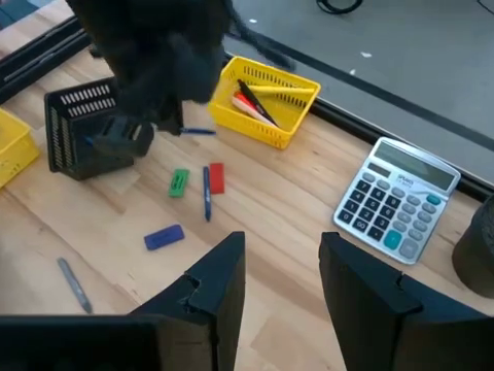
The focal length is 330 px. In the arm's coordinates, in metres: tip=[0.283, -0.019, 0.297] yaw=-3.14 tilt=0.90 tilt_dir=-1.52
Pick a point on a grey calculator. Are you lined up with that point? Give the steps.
Grey calculator: at (395, 199)
Spot straight below the gripper: (279, 344)
Gap right in the image ≈ 0.161 m
Gap up in the image ≈ 0.176 m
Image right, in the arm's axes = (cos(yaw), sin(yaw)) = (cos(-3.14), sin(-3.14)) = (-1.000, -0.002)
Image up, in the arm's axes = (-sin(yaw), cos(yaw)) = (0.002, -1.000)
Move = gap right × image right + gap up × image up = 0.161 × (-1.000, -0.002) + 0.176 × (0.002, -1.000) = (-0.161, -0.176) m
New position = tip + move = (0.283, -0.019) + (-0.161, -0.176) = (0.122, -0.195) m
Length of the move = √((-0.161)² + (-0.176)²) = 0.239 m
Lined up (within 0.02 m)? 0.239 ≥ 0.02, so no
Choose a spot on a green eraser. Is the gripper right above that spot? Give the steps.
Green eraser: at (180, 175)
Spot straight below the gripper: (279, 344)
Gap right in the image ≈ -0.137 m
Gap up in the image ≈ 0.226 m
Image right, in the arm's axes = (cos(yaw), sin(yaw)) = (cos(-3.14), sin(-3.14)) = (-1.000, -0.002)
Image up, in the arm's axes = (-sin(yaw), cos(yaw)) = (0.002, -1.000)
Move = gap right × image right + gap up × image up = -0.137 × (-1.000, -0.002) + 0.226 × (0.002, -1.000) = (0.137, -0.226) m
New position = tip + move = (0.283, -0.019) + (0.137, -0.226) = (0.420, -0.245) m
Length of the move = √(0.137² + (-0.226)²) = 0.264 m
Lined up (within 0.02 m)? 0.264 ≥ 0.02, so no
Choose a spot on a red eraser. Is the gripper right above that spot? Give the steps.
Red eraser: at (217, 181)
Spot straight below the gripper: (279, 344)
Gap right in the image ≈ -0.083 m
Gap up in the image ≈ 0.216 m
Image right, in the arm's axes = (cos(yaw), sin(yaw)) = (cos(-3.14), sin(-3.14)) = (-1.000, -0.002)
Image up, in the arm's axes = (-sin(yaw), cos(yaw)) = (0.002, -1.000)
Move = gap right × image right + gap up × image up = -0.083 × (-1.000, -0.002) + 0.216 × (0.002, -1.000) = (0.083, -0.216) m
New position = tip + move = (0.283, -0.019) + (0.083, -0.216) = (0.366, -0.235) m
Length of the move = √(0.083² + (-0.216)²) = 0.231 m
Lined up (within 0.02 m)? 0.231 ≥ 0.02, so no
